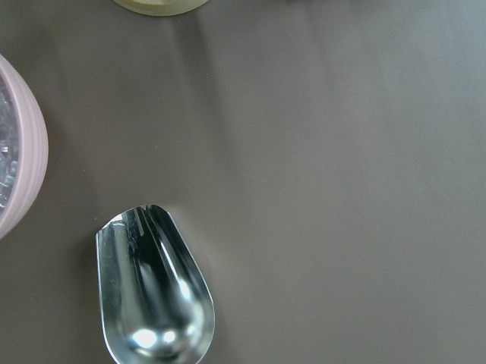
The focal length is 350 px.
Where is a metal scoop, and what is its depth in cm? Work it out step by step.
Position in the image: (156, 301)
Endpoints: (99, 289), (204, 282)
Apparent size = sqrt((204 - 99)^2 + (289 - 282)^2) = 105 px
True size ≈ 9.3 cm
Distance = focal length * true size / apparent size = 350 * 9.3 / 105 = 31.0 cm
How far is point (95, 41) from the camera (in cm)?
32.9
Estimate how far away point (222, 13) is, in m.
0.329
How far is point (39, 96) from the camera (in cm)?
33.1
